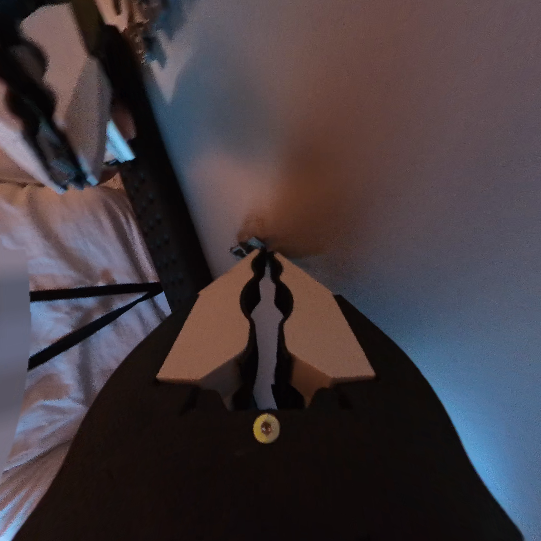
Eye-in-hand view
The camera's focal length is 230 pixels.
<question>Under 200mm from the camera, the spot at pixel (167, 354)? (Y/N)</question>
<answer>Y</answer>
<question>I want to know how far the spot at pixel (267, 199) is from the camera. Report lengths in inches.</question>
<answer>approx. 5.8in</answer>
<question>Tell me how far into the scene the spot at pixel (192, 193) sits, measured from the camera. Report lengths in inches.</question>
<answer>approx. 8.2in</answer>
